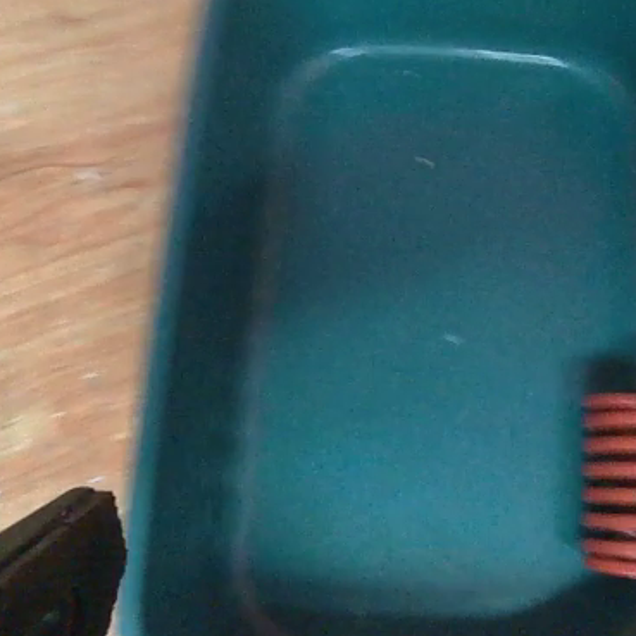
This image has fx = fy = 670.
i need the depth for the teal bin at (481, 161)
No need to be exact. 25 cm or so.
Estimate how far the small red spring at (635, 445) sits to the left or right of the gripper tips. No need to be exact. 7 cm right, roughly.
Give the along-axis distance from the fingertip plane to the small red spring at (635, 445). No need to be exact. That'd be 9 cm.
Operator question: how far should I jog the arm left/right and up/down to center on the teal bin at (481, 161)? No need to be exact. Needs 3 cm right and 0 cm up to point at the teal bin at (481, 161).
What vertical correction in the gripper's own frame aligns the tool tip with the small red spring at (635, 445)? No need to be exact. In the gripper frame, the vertical correction needed to align with the small red spring at (635, 445) is 6 cm down.
